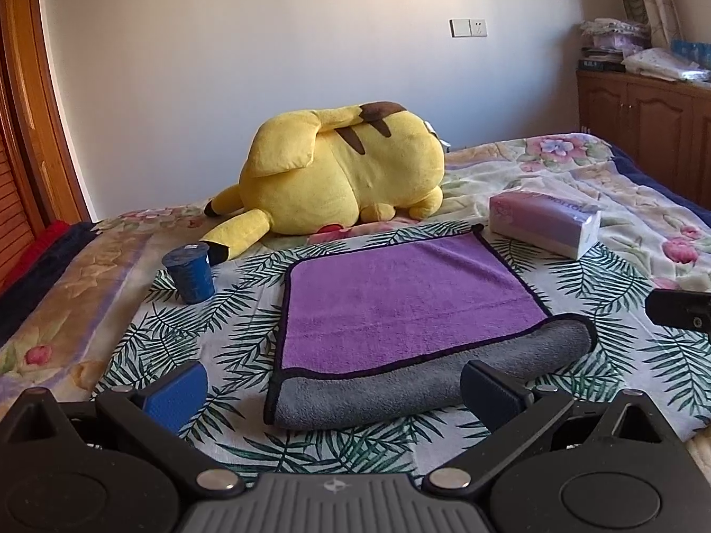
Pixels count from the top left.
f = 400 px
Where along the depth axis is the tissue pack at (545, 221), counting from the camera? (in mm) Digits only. 483
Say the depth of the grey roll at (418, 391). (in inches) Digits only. 12.1
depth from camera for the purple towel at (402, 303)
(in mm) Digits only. 437
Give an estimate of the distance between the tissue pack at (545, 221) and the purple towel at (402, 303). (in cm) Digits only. 24.0
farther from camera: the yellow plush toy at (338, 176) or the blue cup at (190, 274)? yellow plush toy
